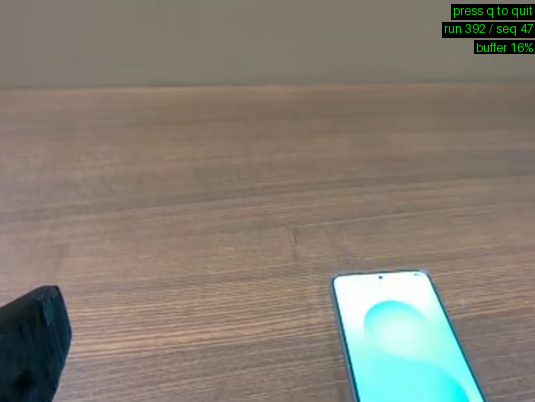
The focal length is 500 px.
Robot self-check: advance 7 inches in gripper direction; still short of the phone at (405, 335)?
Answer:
no
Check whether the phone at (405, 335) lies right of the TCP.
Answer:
yes
